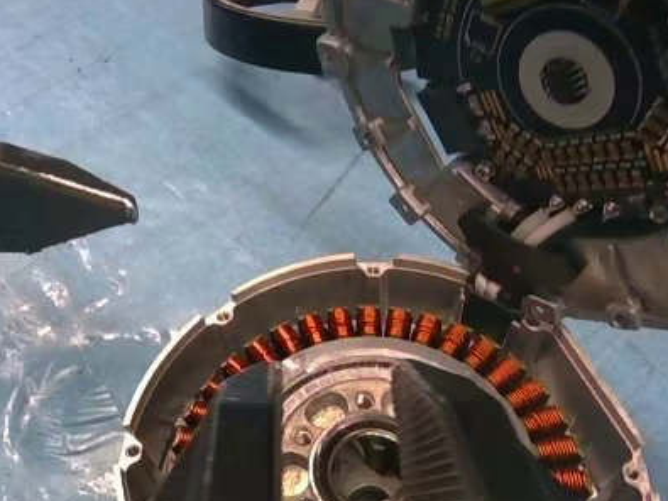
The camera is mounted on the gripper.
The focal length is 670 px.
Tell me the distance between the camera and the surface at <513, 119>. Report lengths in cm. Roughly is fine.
13 cm.
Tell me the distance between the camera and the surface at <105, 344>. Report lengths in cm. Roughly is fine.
18 cm.
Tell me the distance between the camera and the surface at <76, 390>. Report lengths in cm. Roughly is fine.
17 cm.
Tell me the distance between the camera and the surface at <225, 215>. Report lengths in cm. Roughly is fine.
21 cm.
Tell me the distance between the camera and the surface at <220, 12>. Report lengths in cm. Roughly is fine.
22 cm.
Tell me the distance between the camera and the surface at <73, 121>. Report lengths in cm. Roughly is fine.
24 cm.
